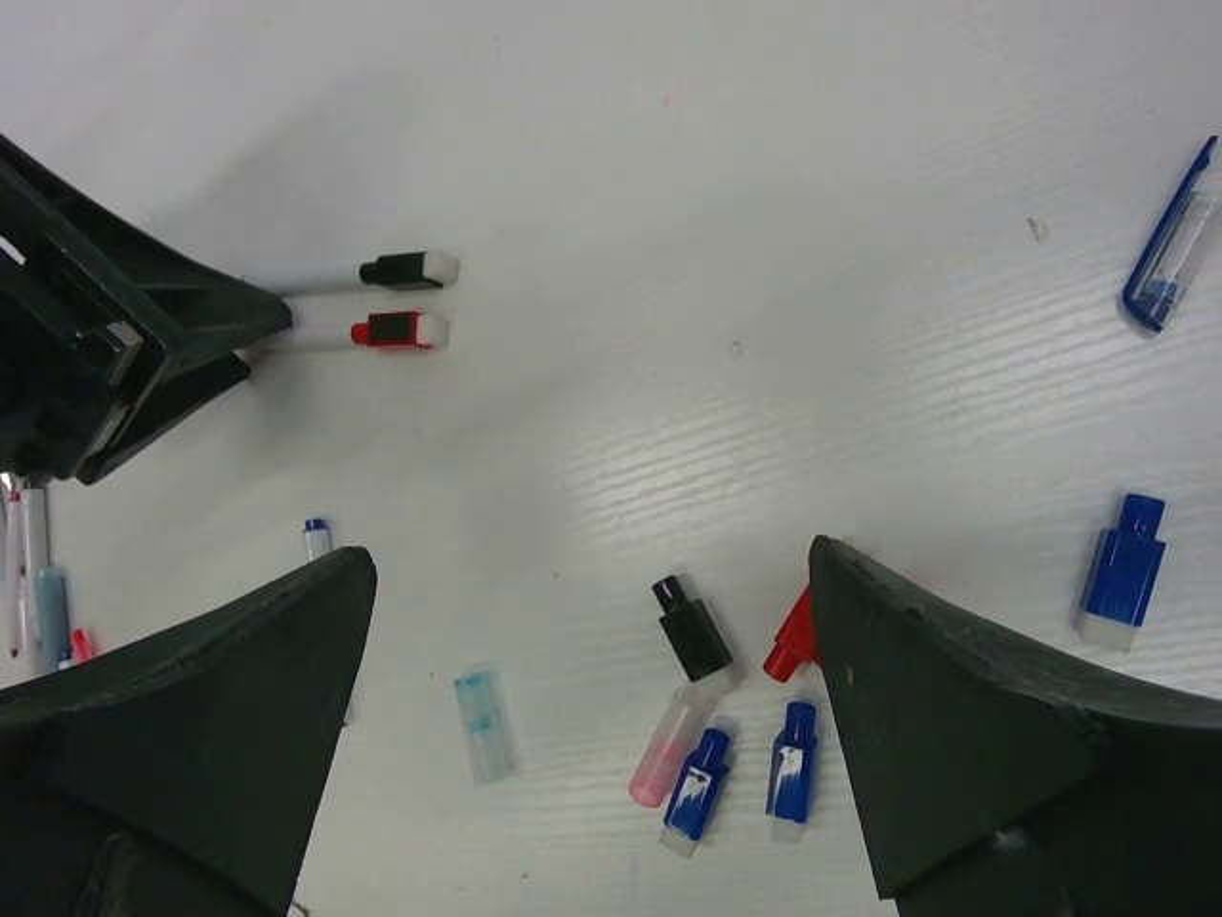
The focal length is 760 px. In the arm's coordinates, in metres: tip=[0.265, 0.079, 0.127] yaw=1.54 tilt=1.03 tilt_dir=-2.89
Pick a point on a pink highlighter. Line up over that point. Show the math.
Pink highlighter: at (684, 717)
Going straight down, the gripper lands at: (735, 550)
Gap right in the picture ~ -0.019 m
Gap up in the picture ~ -0.055 m
Picture right, in the arm's axes = (cos(yaw), sin(yaw)) = (cos(1.54), sin(1.54)) = (0.031, 1.000)
Picture up, in the arm's axes = (-sin(yaw), cos(yaw)) = (-1.000, 0.031)
Move = gap right * picture right + gap up * picture up = -0.019 * (0.031, 1.000) + (-0.055) * (-1.000, 0.031) = (0.054, -0.021) m
Target = tip + move = (0.265, 0.079) + (0.054, -0.021) = (0.319, 0.058) m
Distance to move = sqrt(0.054**2 + (-0.021)**2) = 0.058 m
Lined up already (within 0.02 m)? 0.058 >= 0.02, so no
